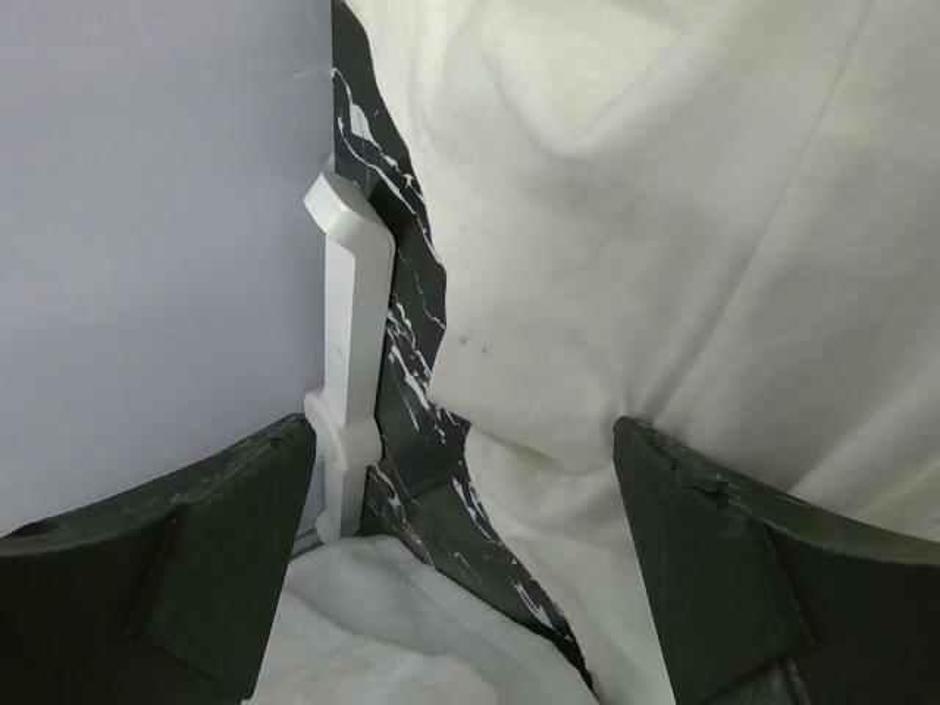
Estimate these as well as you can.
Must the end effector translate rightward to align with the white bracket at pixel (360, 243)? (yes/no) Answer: no
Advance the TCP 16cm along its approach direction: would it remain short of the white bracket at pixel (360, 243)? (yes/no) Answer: no
